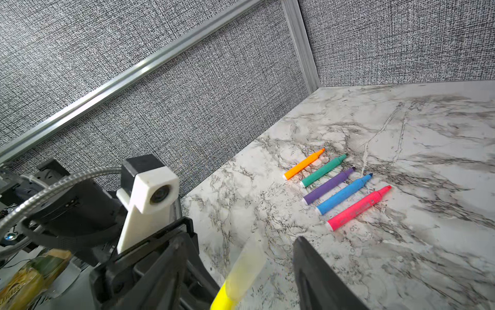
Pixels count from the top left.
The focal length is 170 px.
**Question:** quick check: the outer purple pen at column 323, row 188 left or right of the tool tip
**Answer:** Right, as far as I can tell.

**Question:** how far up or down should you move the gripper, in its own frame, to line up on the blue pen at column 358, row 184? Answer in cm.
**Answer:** The up/down offset of the blue pen at column 358, row 184 from the tool axis, in gripper coordinates, is 10 centimeters down.

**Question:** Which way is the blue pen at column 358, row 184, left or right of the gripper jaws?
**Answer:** Right, no doubt.

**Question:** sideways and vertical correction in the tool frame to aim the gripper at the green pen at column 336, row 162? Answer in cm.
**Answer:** In the end effector's frame, pointing the fingers straight at the green pen at column 336, row 162 calls for a shift of 20 centimeters right and 10 centimeters down.

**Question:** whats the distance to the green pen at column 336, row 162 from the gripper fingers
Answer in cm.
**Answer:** It's 35 centimeters.

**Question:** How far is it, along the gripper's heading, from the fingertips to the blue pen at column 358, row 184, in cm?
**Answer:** 19 centimeters.

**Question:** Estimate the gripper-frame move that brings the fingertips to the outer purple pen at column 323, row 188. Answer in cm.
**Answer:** Shift 16 centimeters right, 13 centimeters down and 21 centimeters forward.

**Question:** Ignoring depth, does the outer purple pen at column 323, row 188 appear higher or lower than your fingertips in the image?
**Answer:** In the image, the outer purple pen at column 323, row 188 appears higher than the fingertips.

